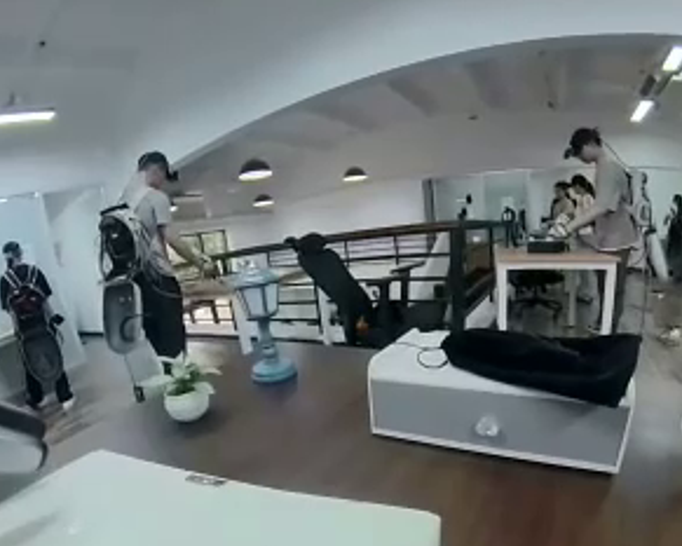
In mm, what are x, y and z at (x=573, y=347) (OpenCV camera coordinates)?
(232, 62, 312)

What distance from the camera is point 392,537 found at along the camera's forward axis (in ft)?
0.47

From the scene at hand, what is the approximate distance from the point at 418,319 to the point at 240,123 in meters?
2.49

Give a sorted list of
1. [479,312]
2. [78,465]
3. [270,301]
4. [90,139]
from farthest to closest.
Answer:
[90,139] > [479,312] > [270,301] > [78,465]

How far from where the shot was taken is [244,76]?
320.0 centimetres

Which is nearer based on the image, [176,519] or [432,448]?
[176,519]

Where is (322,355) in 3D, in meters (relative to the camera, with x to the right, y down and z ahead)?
(-0.035, 0.152, 0.652)

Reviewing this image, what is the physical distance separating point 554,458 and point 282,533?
9.57 inches

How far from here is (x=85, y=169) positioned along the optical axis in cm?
420.0

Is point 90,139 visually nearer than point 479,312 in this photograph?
No

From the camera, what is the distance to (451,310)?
8.407 feet

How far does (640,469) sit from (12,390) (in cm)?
465.2

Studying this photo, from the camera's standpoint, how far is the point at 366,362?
581mm

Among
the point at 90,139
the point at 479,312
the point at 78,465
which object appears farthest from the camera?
the point at 90,139

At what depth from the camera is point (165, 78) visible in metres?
3.74

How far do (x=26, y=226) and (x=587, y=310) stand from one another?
6281mm

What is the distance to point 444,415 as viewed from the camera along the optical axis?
1.006ft

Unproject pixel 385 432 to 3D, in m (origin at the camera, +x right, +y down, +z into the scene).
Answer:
(0.048, 0.165, 0.342)

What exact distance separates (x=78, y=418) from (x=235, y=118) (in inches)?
117.75

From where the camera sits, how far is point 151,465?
0.790ft

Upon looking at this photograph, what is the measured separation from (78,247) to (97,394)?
246.0 centimetres

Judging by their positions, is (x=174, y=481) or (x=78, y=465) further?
(x=78, y=465)

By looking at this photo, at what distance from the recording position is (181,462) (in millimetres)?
336
